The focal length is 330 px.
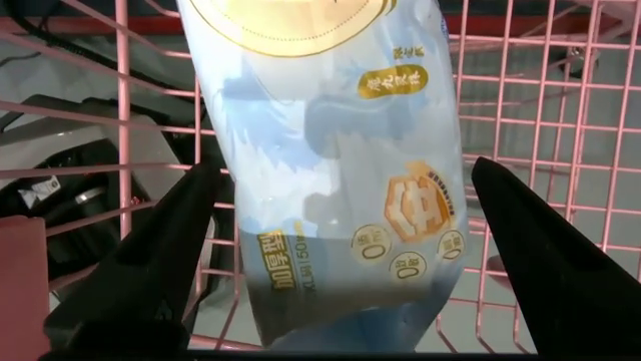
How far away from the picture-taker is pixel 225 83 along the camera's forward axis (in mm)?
94

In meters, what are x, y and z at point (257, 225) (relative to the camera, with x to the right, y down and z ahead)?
(-0.017, 0.013, 0.098)

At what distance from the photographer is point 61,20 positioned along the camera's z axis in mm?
784

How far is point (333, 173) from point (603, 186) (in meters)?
0.924

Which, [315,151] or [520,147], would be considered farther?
[520,147]

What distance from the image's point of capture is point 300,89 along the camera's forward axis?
0.306 ft

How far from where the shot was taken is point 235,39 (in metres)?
0.092

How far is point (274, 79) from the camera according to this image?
9.3 cm

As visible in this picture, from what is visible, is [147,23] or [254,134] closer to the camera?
[254,134]

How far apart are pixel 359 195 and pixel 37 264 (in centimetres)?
11.5

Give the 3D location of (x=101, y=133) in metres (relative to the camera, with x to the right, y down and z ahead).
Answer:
(-0.413, -0.090, 0.634)

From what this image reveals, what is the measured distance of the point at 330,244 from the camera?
0.314ft

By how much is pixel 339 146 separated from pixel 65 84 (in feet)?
3.336

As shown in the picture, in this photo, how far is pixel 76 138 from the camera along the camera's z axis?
2.114ft

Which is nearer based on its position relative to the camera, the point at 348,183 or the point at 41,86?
the point at 348,183

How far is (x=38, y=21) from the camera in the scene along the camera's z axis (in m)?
0.778
